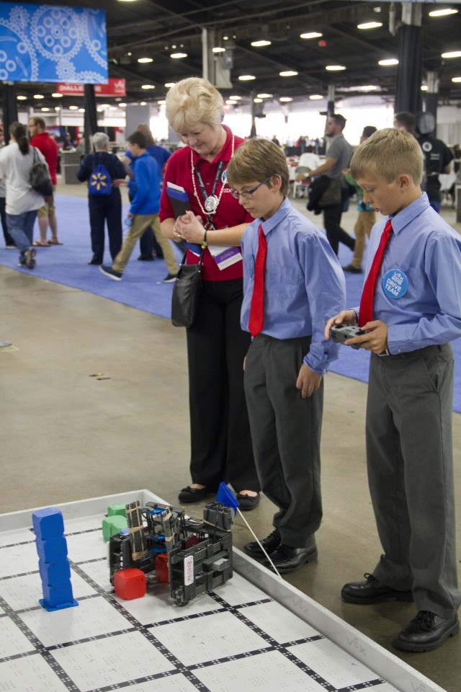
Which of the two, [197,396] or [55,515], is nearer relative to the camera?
[55,515]

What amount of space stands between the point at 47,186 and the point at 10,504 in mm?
6393

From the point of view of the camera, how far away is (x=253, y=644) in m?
2.24

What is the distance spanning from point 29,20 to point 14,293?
4477 millimetres

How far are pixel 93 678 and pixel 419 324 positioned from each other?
4.00 feet

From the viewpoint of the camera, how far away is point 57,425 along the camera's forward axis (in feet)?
13.9

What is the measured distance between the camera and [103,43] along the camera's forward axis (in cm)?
1149

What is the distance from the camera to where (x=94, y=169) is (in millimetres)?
8984

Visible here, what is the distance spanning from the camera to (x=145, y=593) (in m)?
2.56

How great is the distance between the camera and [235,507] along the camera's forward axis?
9.20 feet

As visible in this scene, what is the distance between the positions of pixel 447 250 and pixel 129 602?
1.39m

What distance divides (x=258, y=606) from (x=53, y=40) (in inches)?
396

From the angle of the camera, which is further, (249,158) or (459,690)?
(249,158)

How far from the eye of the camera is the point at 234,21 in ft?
62.2

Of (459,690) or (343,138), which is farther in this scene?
(343,138)

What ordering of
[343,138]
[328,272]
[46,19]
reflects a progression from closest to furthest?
1. [328,272]
2. [343,138]
3. [46,19]

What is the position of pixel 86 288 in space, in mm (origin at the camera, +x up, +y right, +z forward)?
(585, -1475, 8375)

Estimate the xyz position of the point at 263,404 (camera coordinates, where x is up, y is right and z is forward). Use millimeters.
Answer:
(-195, 111, 2725)

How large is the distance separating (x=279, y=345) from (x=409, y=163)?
2.45ft

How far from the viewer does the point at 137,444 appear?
3.98 m

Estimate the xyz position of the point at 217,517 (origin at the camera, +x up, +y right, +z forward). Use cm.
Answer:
(-55, -4, 264)

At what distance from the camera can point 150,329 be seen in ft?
21.5

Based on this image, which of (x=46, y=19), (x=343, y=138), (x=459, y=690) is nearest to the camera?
(x=459, y=690)
